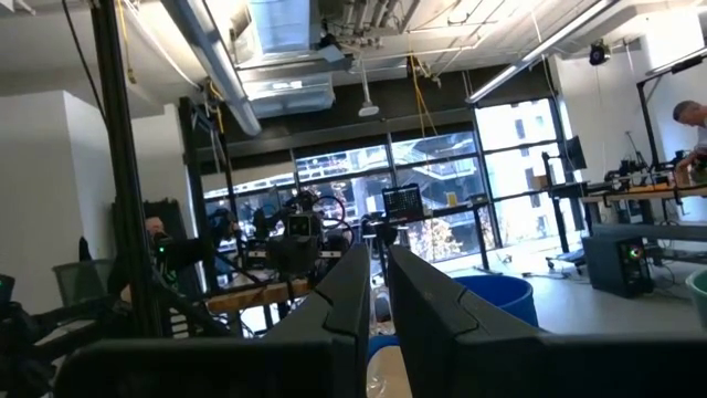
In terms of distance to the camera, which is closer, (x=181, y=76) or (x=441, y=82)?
(x=181, y=76)

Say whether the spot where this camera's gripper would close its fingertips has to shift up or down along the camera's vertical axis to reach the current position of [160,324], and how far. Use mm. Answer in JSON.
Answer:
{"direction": "down", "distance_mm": 237}

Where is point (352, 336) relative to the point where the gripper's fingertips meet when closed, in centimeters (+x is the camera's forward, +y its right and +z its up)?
(-5.1, -1.0, -0.4)

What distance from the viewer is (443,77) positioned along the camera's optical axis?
481.3 cm

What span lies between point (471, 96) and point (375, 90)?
4.206 feet

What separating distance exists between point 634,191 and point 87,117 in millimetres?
5139

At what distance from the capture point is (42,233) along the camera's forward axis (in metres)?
2.98

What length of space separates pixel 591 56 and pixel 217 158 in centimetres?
462.8

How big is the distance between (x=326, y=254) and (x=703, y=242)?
13.498 feet

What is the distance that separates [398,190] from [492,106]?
1728mm

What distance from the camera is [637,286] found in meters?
3.18

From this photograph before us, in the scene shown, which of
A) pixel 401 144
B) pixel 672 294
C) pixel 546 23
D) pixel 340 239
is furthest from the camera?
pixel 401 144

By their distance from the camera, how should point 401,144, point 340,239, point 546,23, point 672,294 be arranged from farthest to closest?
point 401,144
point 546,23
point 672,294
point 340,239

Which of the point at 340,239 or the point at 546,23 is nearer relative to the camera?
the point at 340,239

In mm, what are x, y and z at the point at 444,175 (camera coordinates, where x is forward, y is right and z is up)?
(4768, 1244, 323)

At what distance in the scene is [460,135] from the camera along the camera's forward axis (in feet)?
15.80

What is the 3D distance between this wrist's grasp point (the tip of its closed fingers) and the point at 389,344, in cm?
31.0

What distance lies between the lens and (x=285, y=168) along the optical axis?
461.9cm

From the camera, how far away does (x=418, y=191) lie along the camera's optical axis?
15.248ft

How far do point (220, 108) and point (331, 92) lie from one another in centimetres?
127.6

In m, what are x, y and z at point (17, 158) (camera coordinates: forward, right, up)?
(2.993, -2.819, 0.344)

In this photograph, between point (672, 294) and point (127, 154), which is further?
point (672, 294)

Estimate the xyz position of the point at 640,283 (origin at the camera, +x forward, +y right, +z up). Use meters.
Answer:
(3.187, 2.602, -0.756)

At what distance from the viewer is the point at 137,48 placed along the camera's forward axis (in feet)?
9.66

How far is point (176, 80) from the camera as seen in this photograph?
11.484 feet

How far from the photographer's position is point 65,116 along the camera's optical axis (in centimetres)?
307.7

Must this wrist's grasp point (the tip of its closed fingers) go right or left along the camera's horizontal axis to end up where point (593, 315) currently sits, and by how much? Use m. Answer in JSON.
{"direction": "right", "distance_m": 1.961}
